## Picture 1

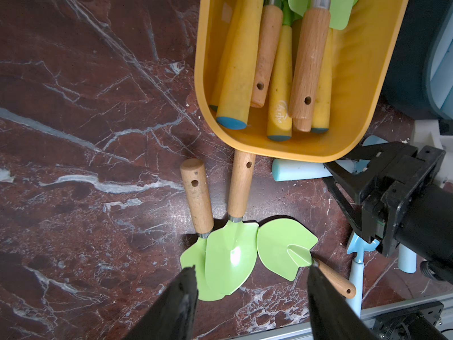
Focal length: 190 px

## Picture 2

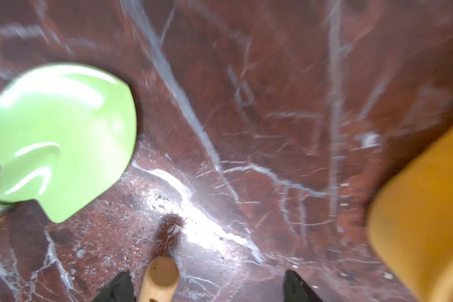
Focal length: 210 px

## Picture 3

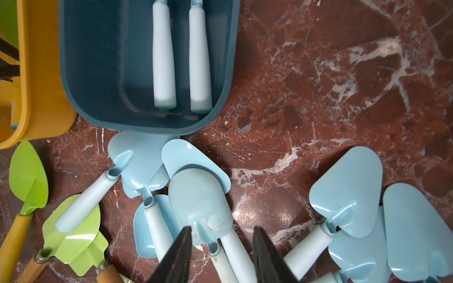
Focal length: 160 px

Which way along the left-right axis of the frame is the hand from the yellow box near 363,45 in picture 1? left
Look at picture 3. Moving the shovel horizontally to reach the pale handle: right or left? left
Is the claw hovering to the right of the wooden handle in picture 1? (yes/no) Yes.
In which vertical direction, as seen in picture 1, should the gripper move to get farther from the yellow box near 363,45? down
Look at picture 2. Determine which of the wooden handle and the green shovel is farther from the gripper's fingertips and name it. green shovel
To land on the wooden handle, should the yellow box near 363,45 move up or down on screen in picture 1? down
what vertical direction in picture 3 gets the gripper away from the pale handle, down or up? up
